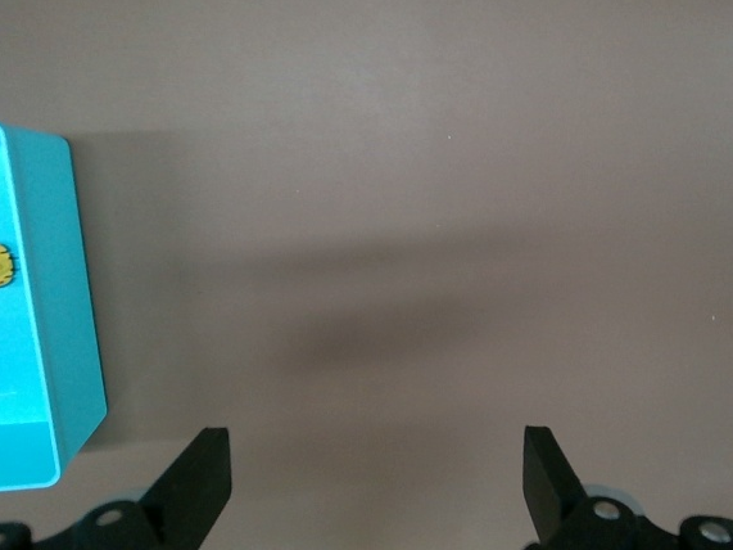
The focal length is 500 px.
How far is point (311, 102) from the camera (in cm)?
49.9
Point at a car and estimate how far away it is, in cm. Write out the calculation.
Pixel: (1, 266)
Edges: (5, 247), (5, 285)
Size in the image = 285 − 247 = 38 px
Actual size ≈ 3.9 cm
Distance from the camera = focal length × actual size / size in the image = 500 × 3.9 / 38 = 51.3 cm
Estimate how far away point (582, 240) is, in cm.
54.9
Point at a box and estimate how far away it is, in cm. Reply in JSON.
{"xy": [40, 319], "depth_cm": 42.2}
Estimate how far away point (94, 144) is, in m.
0.489
